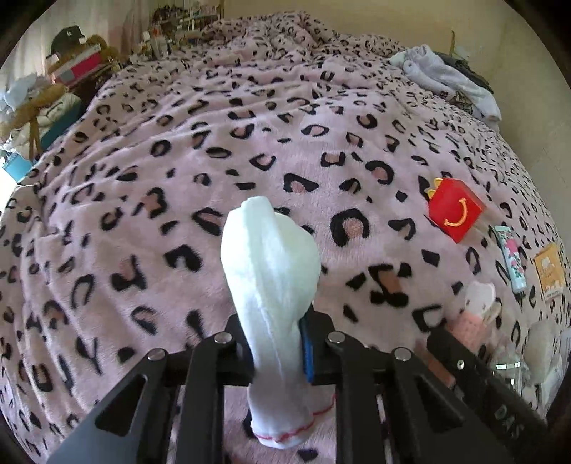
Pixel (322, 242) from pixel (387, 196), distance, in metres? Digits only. 0.094
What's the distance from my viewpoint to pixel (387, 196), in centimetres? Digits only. 20.3
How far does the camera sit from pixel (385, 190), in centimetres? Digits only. 20.7
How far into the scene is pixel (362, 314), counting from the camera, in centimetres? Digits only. 14.3
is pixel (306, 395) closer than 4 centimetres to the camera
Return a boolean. false
